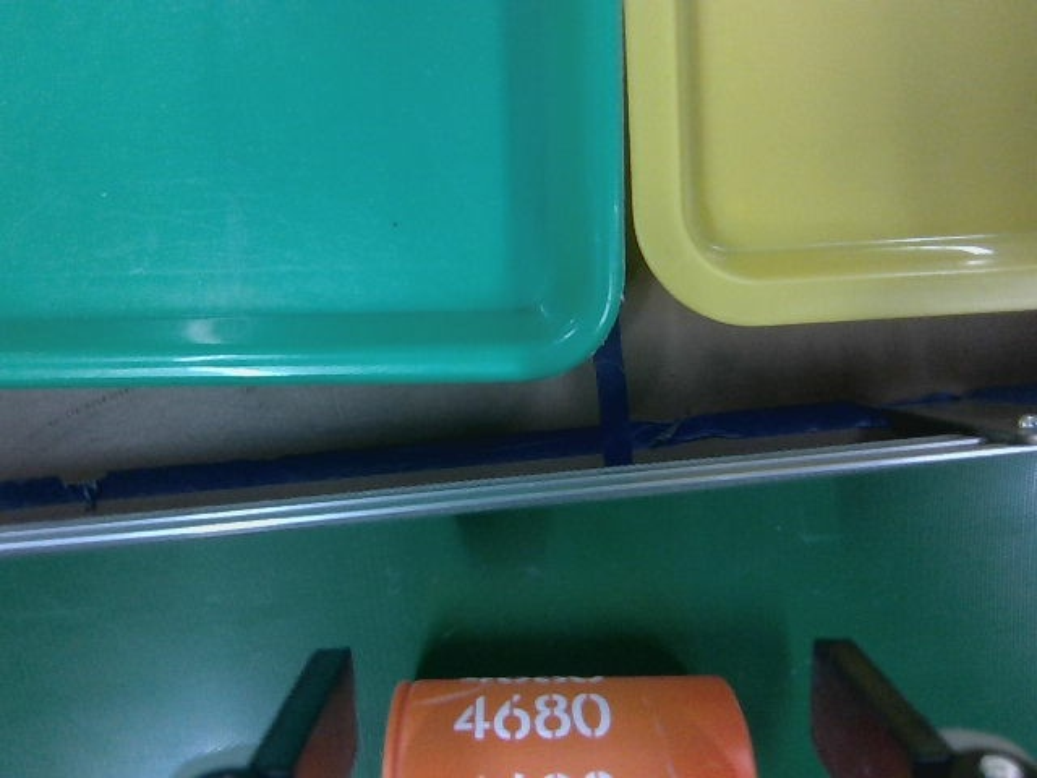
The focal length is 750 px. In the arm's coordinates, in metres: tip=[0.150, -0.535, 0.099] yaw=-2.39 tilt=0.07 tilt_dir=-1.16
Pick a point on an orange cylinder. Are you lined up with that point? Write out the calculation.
Orange cylinder: at (668, 725)
Spot straight below the gripper: (564, 607)
Error right in the image ≈ 0.020 m
Error up in the image ≈ -0.018 m
Image right, in the arm's axes = (cos(yaw), sin(yaw)) = (cos(-2.39), sin(-2.39)) = (-0.731, -0.683)
Image up, in the arm's axes = (-sin(yaw), cos(yaw)) = (0.683, -0.731)
Move = error right * image right + error up * image up = 0.020 * (-0.731, -0.683) + (-0.018) * (0.683, -0.731) = (-0.027, -0.001) m
Target = tip + move = (0.150, -0.535) + (-0.027, -0.001) = (0.123, -0.536) m
Distance to move = sqrt((-0.027)^2 + (-0.001)^2) = 0.027 m
Lined up (within 0.02 m)? 0.027 >= 0.02, so no
